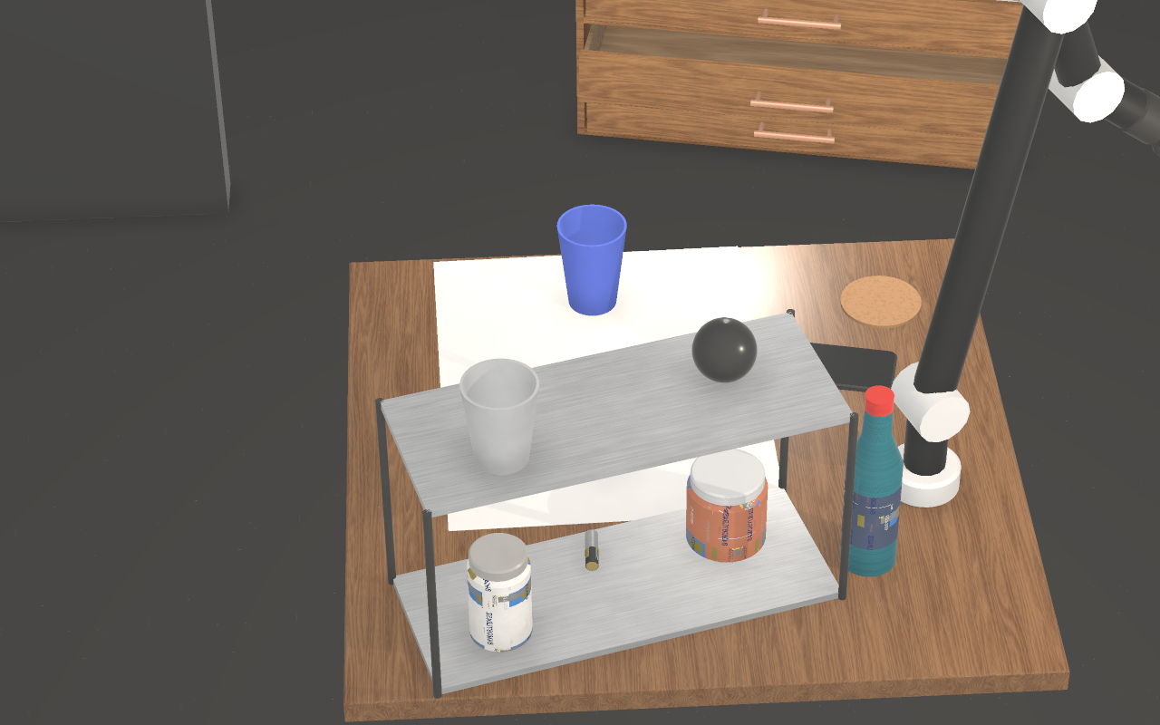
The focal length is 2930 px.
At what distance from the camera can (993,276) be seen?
4.824m

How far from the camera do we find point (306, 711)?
4.087 meters

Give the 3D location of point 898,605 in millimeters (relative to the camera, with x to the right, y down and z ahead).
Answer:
(338, 258, 3105)

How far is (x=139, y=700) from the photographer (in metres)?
4.106

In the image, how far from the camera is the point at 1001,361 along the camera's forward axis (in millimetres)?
4658

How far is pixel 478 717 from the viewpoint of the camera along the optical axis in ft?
13.373

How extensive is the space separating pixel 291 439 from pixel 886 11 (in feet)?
4.047

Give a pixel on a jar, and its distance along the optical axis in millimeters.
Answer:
[727,506], 3092 millimeters

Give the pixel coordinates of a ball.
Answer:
(724,350)

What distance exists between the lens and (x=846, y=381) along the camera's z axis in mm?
3376

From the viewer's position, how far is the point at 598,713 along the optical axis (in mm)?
4079

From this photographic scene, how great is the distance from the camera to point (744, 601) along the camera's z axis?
310.0 cm

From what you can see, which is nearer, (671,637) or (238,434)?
(671,637)

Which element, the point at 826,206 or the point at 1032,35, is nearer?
the point at 1032,35

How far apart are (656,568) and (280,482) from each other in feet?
4.659

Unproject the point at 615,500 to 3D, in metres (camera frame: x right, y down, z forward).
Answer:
(0.040, 0.153, 3.235)

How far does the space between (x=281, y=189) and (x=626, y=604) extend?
6.836 ft

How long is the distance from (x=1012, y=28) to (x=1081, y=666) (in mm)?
1211
